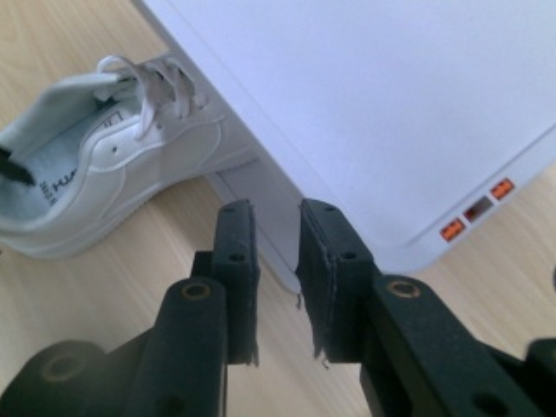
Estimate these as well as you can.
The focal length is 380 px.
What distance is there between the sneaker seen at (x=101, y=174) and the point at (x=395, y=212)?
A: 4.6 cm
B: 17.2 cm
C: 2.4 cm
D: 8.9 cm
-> B
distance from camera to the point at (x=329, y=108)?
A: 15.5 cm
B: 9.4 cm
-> A
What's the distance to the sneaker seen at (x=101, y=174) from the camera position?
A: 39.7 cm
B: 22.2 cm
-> B
